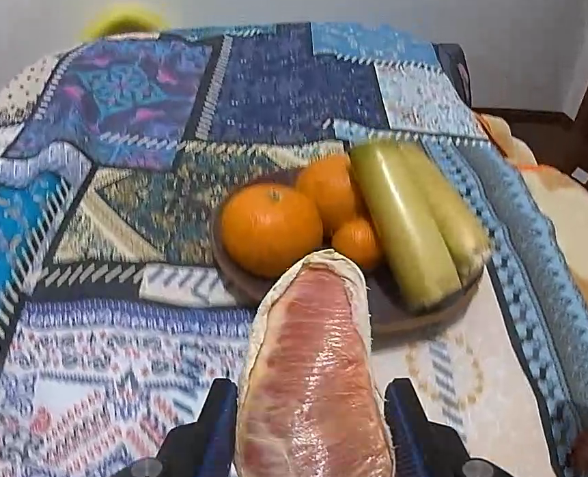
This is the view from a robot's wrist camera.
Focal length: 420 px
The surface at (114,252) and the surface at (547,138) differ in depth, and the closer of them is the surface at (114,252).
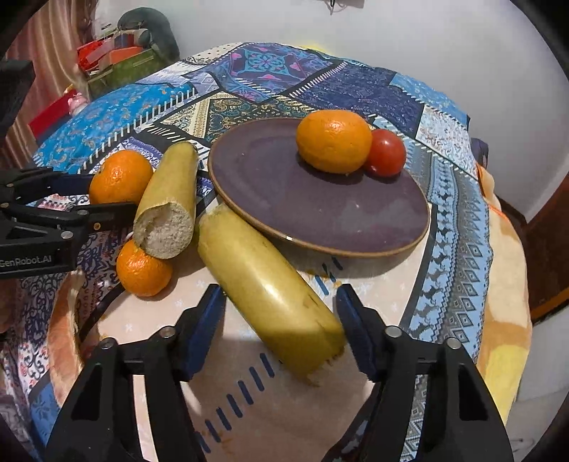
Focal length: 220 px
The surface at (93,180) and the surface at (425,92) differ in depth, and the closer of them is the surface at (93,180).
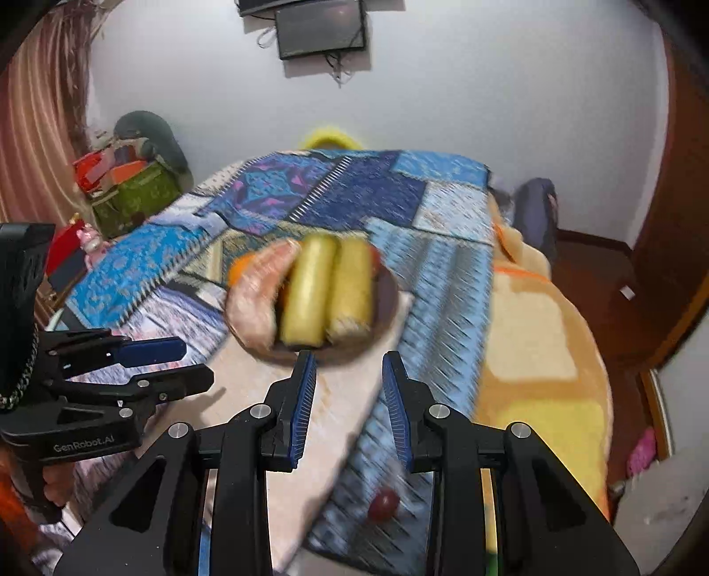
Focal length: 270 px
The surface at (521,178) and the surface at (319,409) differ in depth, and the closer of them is the surface at (319,409).
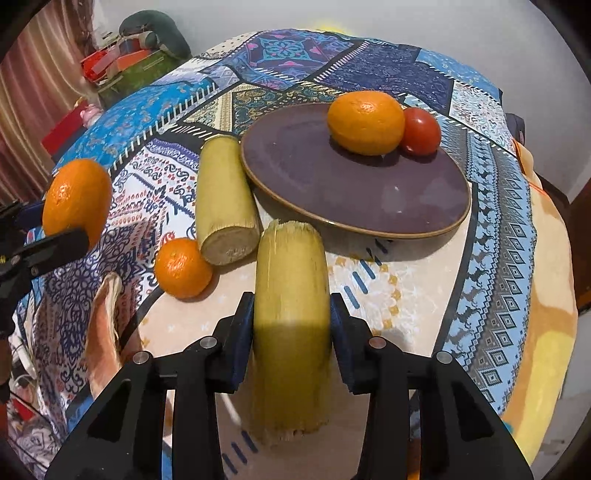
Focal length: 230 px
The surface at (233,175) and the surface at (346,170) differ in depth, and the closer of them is the surface at (233,175).
